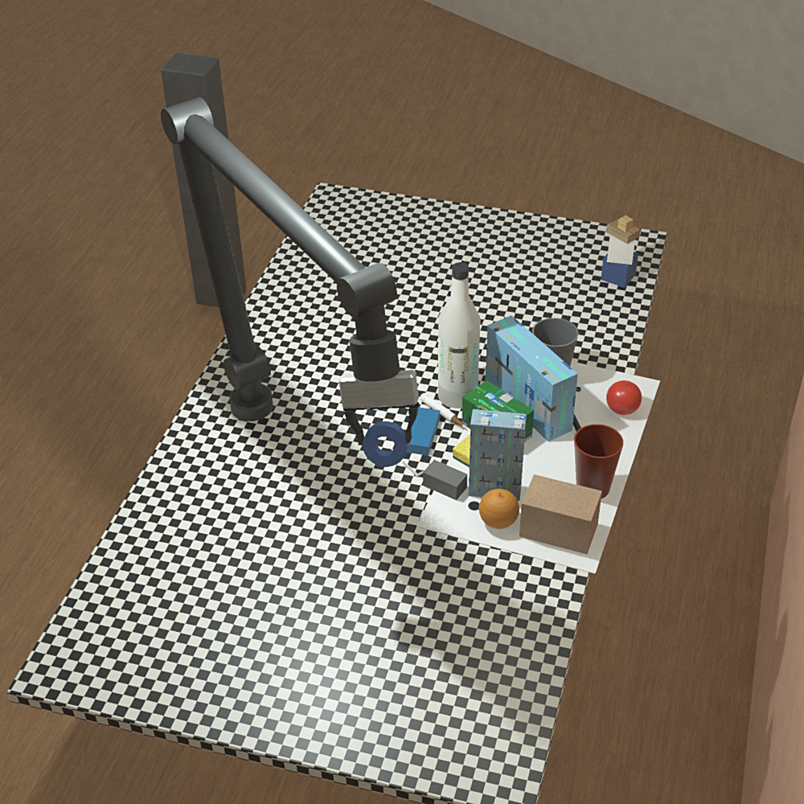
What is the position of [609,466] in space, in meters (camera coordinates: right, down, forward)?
(0.352, 0.110, 2.181)

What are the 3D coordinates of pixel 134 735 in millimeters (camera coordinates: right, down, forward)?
(-587, 731, 2817)

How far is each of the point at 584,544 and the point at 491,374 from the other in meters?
0.446

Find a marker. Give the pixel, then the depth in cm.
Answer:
(441, 408), 240.4 cm

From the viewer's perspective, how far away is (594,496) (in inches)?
84.16

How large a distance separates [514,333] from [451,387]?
0.509 ft

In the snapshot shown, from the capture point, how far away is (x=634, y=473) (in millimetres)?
3393

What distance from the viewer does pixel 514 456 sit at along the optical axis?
217.4 centimetres

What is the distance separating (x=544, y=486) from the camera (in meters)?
2.156

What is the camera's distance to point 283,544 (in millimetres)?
2180

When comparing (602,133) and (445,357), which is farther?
(602,133)

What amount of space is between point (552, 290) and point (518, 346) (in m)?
0.395

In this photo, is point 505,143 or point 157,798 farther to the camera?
point 505,143

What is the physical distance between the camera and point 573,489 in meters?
2.151

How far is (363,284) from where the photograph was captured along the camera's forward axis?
1.843 metres

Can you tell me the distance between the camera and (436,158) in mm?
4583

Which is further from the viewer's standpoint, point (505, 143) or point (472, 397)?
point (505, 143)

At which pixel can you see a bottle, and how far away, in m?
(458,342), 2.321 m

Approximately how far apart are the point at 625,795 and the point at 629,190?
2.336 meters
